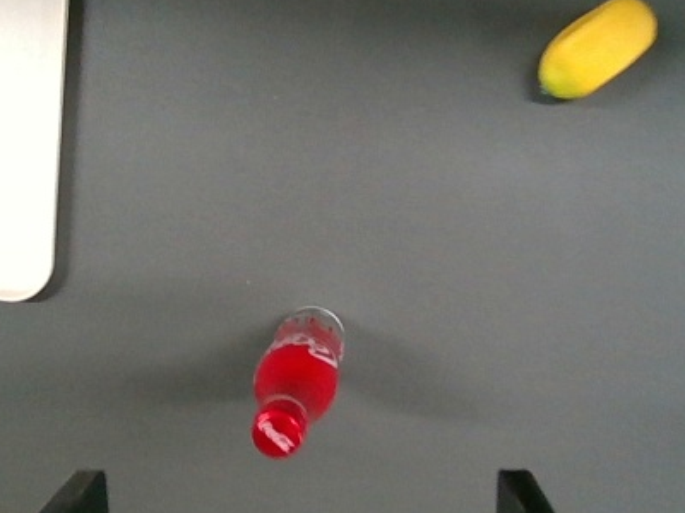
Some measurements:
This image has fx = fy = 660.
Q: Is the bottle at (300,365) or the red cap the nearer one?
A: red cap
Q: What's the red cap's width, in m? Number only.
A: 0.028
